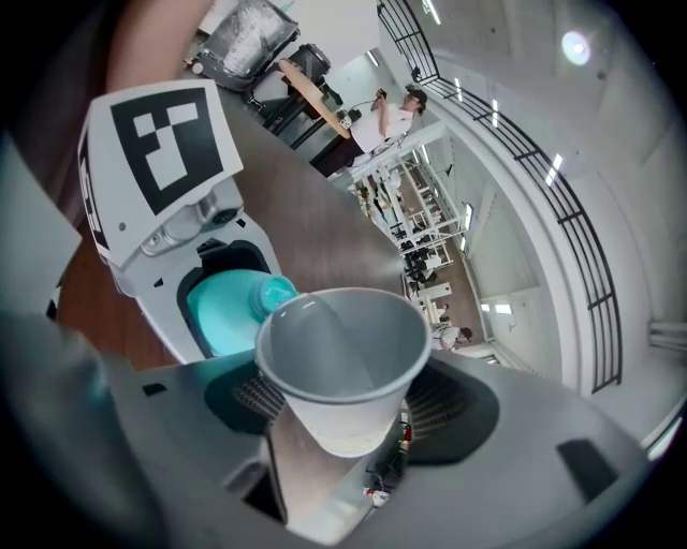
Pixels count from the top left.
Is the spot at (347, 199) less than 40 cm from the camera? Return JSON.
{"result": false}
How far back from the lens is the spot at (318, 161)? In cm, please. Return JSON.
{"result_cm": 173.0}
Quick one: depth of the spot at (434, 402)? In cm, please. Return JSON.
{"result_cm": 8.9}
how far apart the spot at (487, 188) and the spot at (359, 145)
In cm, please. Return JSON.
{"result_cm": 272.8}
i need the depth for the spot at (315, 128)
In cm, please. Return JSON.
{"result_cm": 145.3}
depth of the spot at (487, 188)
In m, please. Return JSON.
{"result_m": 2.317}
